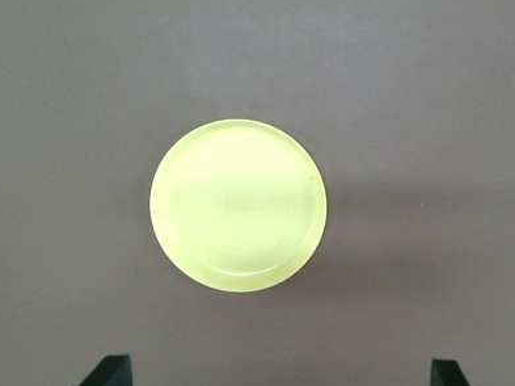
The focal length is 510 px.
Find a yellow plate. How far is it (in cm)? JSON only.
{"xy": [239, 198], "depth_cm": 54.7}
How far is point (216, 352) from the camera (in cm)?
57.6
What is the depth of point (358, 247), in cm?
56.0
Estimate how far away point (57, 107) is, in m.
0.531
